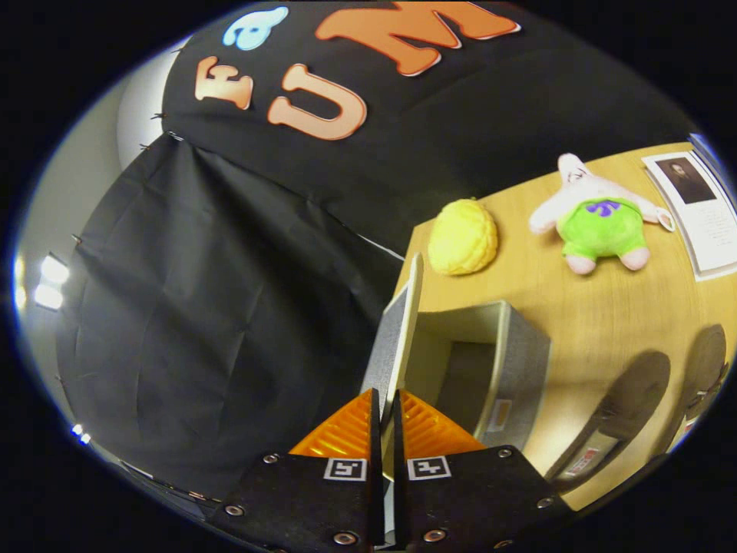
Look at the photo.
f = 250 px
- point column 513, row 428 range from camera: 19.9 centimetres
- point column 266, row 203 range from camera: 93.5 centimetres
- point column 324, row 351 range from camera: 92.8 centimetres
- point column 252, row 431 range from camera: 71.9 centimetres
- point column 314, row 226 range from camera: 101.2 centimetres
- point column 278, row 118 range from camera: 63.5 centimetres
